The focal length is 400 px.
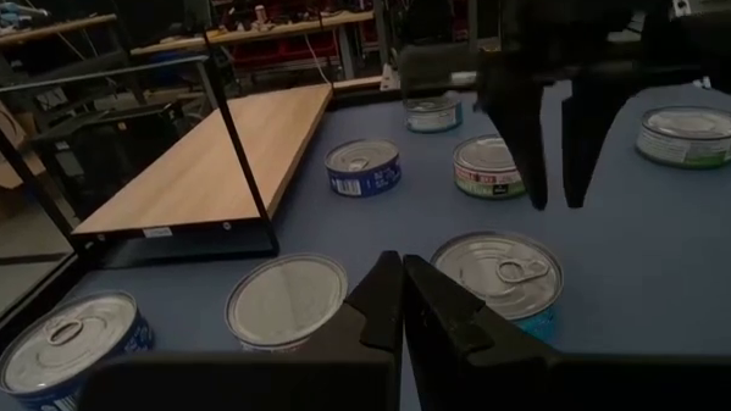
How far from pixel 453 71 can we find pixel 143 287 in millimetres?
323

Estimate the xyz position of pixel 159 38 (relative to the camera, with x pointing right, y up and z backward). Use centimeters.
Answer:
(-178.9, 145.1, -343.2)

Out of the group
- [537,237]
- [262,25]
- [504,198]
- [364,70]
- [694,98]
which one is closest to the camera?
[537,237]

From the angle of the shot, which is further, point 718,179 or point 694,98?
point 694,98

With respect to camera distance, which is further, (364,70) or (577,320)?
(364,70)

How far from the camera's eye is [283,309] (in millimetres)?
263

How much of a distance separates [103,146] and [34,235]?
63.7 cm

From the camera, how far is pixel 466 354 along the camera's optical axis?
0.060 m

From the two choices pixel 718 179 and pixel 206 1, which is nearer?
pixel 718 179

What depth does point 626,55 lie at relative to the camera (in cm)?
21.2

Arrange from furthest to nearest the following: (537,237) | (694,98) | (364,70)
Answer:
(364,70) > (694,98) > (537,237)

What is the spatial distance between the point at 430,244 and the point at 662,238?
0.180 metres

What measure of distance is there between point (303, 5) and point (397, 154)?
9.333ft

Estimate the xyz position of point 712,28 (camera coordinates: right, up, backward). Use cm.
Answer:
(17.7, 9.1, -19.8)

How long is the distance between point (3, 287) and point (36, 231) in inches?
20.92

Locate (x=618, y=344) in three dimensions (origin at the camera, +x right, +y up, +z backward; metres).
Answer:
(0.153, -0.084, -0.235)

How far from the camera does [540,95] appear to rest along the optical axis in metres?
0.222

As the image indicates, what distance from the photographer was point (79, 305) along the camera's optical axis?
30.3 cm

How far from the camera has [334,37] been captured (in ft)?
10.021

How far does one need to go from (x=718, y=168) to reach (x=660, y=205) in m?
0.088

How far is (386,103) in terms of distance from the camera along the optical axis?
67.2 cm

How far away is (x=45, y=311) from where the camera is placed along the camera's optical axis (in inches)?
13.73

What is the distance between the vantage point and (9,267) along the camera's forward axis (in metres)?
1.994
